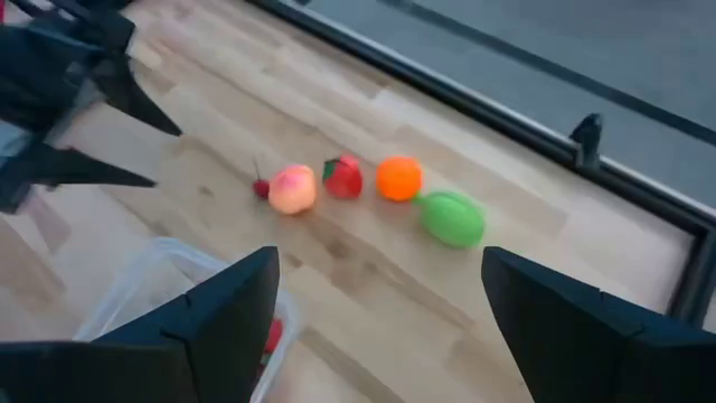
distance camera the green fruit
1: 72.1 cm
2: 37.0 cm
2: 37.0 cm
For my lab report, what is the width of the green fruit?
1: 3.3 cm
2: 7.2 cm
2: 7.2 cm
